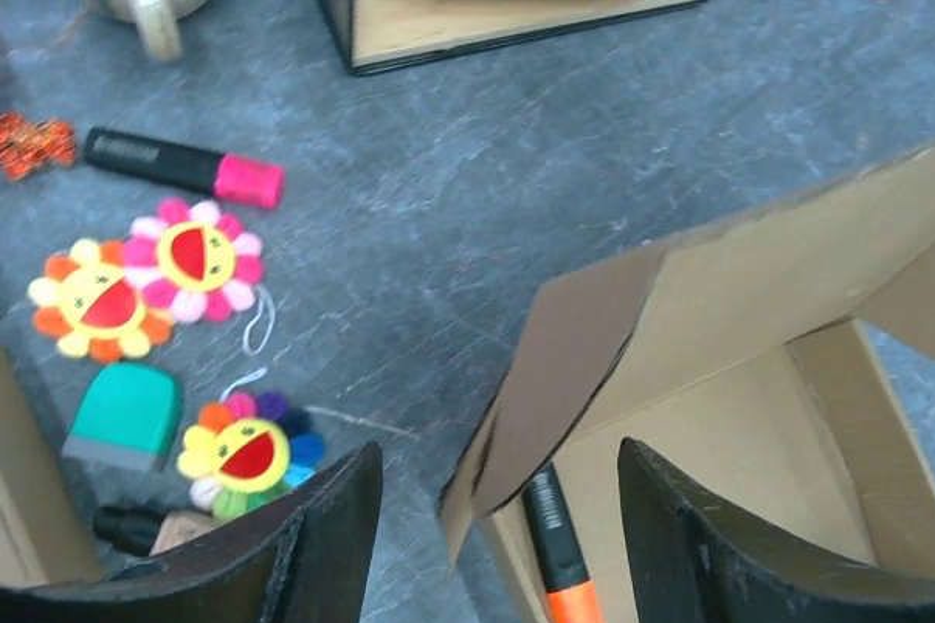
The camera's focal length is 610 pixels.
Point to a pink highlighter, then give the depth in mm.
Answer:
(188, 163), 344 mm
